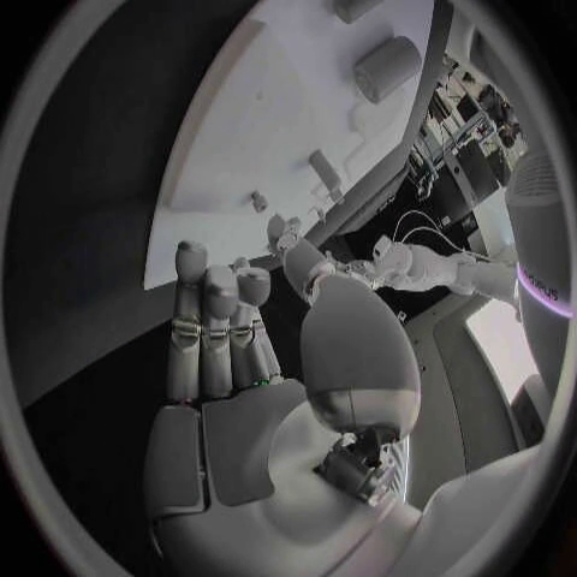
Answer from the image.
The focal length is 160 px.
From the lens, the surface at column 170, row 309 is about 10.0 inches away.
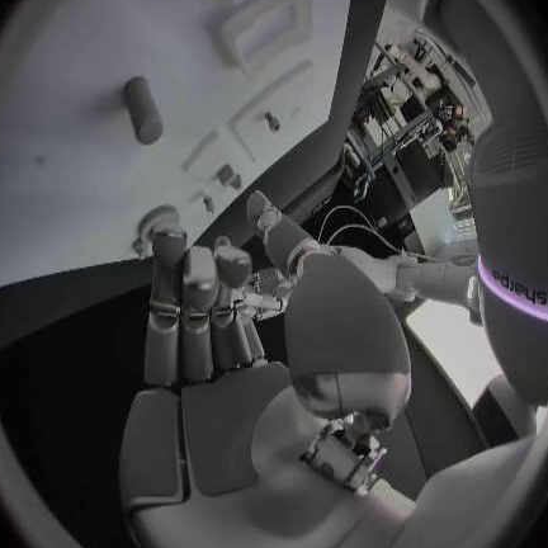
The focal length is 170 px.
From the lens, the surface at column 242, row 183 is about 11.1 inches away.
